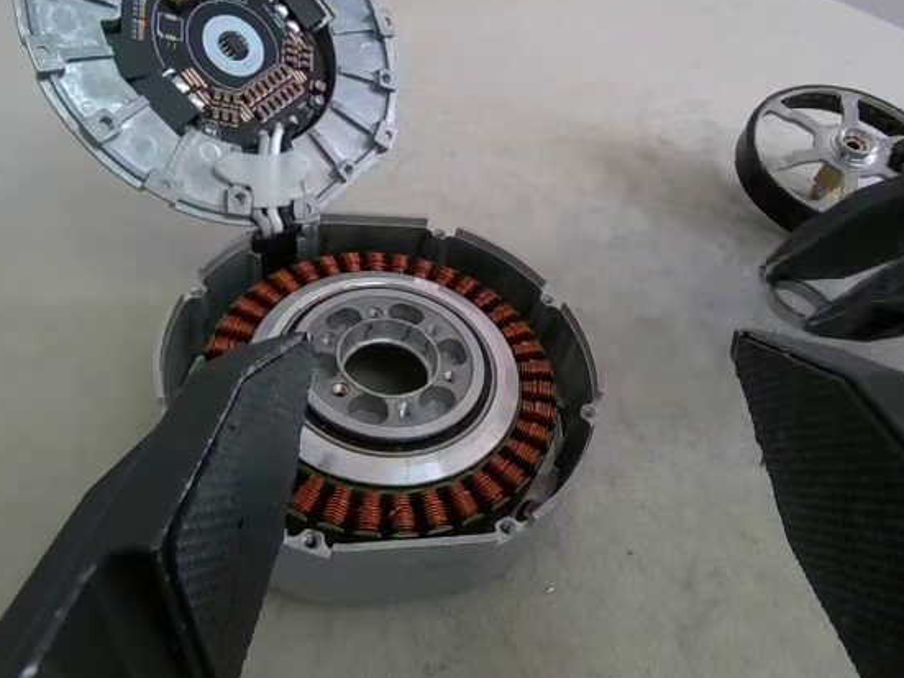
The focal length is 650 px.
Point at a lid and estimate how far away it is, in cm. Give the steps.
Location: (209, 38)
Endpoints: (35, 65), (392, 65)
Span in the image = 392 - 35 = 357 px
True span ≈ 7.1 cm
Depth = focal length × true span / span in the image = 650 × 7.1 / 357 = 12.9 cm
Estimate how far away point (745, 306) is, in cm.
18.8
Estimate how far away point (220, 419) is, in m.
0.066
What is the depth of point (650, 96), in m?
0.279
